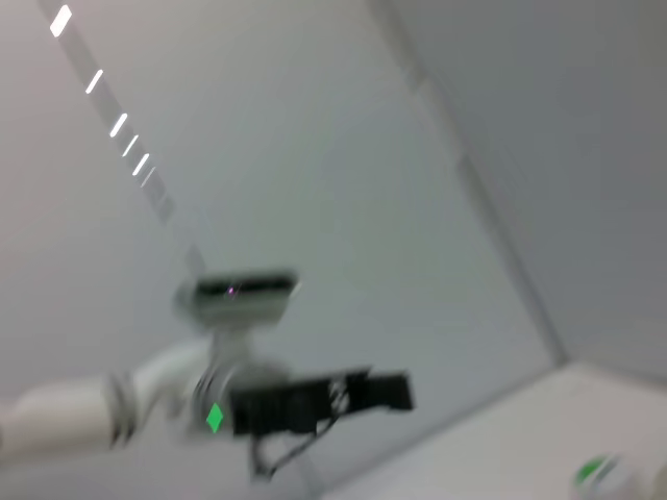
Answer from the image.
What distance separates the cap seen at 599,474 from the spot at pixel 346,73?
roughly 63.2 cm
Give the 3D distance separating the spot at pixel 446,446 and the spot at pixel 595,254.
I'd say 34.5 cm.
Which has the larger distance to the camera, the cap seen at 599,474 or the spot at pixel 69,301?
The spot at pixel 69,301 is more distant.
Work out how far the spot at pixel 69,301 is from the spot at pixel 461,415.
~59.8 cm
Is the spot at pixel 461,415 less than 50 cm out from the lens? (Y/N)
N
